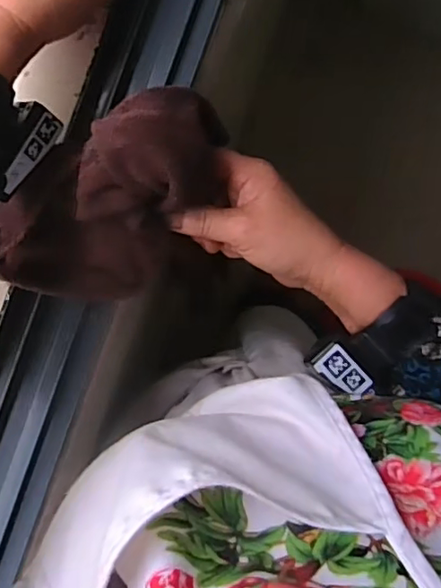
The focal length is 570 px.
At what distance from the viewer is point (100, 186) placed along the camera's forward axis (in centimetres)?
35.6

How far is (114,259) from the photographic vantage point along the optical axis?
1.304ft

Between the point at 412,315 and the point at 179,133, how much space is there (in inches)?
7.98

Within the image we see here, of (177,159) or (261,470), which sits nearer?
(261,470)

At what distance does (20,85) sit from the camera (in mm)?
412

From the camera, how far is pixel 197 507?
0.261m

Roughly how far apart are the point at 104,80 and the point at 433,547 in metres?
0.359

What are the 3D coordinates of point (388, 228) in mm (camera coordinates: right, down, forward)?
(498, -196, 1657)

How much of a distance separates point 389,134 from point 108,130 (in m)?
1.389

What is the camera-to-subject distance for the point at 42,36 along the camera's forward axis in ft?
1.159

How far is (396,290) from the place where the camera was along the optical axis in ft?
1.282

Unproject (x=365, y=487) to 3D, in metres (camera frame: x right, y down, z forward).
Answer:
(0.065, 0.085, 0.260)

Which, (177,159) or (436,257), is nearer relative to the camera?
(177,159)

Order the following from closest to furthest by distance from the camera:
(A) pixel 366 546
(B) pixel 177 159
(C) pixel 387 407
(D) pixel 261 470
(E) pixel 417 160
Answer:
1. (A) pixel 366 546
2. (D) pixel 261 470
3. (C) pixel 387 407
4. (B) pixel 177 159
5. (E) pixel 417 160

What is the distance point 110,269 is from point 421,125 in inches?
53.41

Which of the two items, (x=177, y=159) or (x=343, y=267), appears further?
(x=343, y=267)

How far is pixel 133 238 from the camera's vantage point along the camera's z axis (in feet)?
1.256

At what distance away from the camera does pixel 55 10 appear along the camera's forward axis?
34.8 centimetres

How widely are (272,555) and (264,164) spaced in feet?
0.827

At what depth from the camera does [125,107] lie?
360 millimetres

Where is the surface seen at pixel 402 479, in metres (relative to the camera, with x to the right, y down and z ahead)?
(0.085, 0.086, 0.271)

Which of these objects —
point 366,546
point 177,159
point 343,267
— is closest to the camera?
point 366,546

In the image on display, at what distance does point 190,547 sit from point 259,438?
80 millimetres
